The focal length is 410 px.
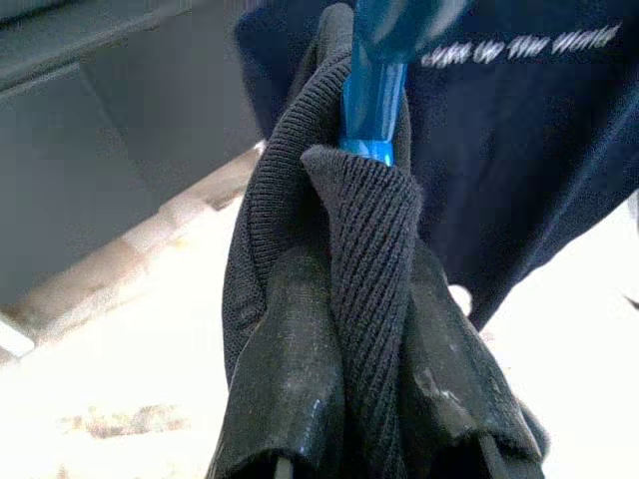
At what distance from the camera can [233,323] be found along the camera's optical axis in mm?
102

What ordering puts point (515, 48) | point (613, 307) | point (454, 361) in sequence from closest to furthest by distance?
1. point (454, 361)
2. point (515, 48)
3. point (613, 307)

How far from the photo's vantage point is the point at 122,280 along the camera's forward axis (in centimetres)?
92.8

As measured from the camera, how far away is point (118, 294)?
90.6 cm

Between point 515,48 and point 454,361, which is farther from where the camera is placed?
point 515,48

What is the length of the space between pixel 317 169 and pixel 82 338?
0.95m

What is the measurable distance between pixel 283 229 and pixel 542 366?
33.61 inches

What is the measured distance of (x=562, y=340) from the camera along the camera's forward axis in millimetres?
814

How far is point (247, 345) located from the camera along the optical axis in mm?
61

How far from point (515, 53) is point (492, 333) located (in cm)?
71.8

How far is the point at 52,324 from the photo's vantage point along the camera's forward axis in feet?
2.87

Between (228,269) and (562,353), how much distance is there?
88.1cm

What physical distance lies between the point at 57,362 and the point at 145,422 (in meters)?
0.25

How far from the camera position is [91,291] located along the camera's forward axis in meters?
0.92

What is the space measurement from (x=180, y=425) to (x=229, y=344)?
730mm

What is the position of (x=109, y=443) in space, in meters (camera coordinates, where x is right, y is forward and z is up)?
(-0.379, 0.717, -0.359)

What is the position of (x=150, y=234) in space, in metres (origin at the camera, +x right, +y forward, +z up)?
(-0.429, 1.006, 0.019)

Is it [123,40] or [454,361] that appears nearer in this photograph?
[454,361]

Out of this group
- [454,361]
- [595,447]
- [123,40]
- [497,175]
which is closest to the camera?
[454,361]

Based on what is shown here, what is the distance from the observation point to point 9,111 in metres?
0.51

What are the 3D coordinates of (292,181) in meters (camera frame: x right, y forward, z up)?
(-0.007, 0.094, 0.014)

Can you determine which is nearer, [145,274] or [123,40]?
[123,40]

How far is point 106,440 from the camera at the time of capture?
721 mm
